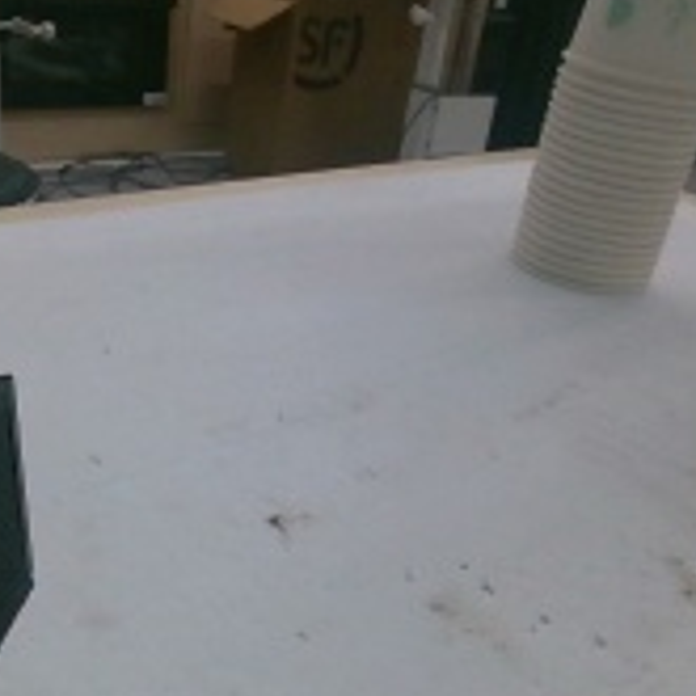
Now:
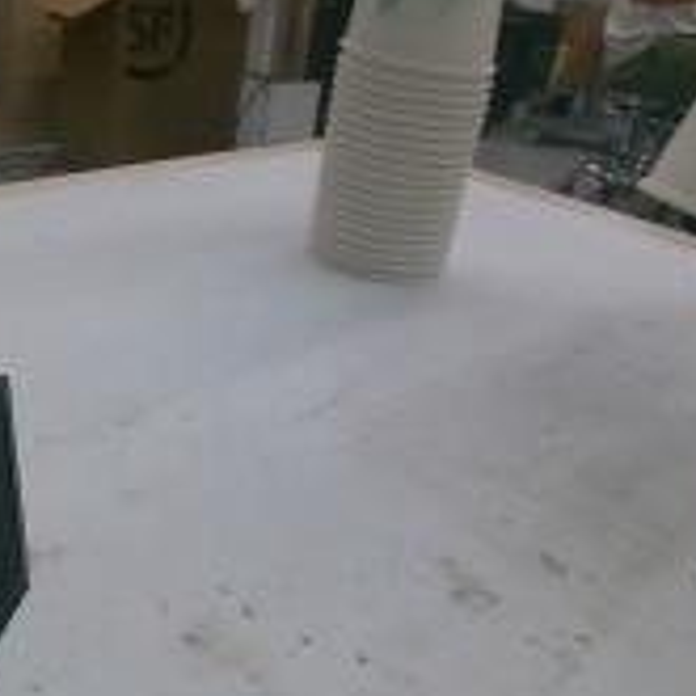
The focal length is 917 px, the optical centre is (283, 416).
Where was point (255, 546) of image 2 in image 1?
[488, 529]
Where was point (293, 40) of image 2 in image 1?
[461, 53]
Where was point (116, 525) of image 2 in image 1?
[357, 498]
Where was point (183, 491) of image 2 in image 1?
[416, 473]
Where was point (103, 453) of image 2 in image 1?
[338, 433]
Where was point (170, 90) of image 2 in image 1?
[338, 101]
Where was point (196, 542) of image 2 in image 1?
[432, 520]
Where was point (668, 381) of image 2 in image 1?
out of view
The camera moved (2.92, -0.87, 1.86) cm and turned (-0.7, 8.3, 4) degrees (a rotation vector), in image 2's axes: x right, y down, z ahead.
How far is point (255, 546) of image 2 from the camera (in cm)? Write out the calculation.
Same point in image 1: (488, 529)
Lens distortion: small
With the camera's turn undone = (488, 529) rotated by (0.7, -8.3, -4) degrees = (359, 506)
Parallax in x = 359 − 255 = 104 px
Pixels from centre = 359 − 283 = 76 px
Depth = (focal length × move right − pixels from centre × move ahead) / parallax = (917 × 2.92 − 76 × 1.86) / 104 = (2677.64 − 141.36) / 104 = 2536.28 / 104 = 24.4 cm
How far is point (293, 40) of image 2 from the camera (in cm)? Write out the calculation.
Same point in image 1: (461, 53)
Lens distortion: small
With the camera's turn undone = (461, 53) rotated by (0.7, -8.3, -4) degrees = (301, 39)
Parallax in x = 301 − 293 = 8 px, too small to triangulate
Depth by eye ≈ 237.9 cm
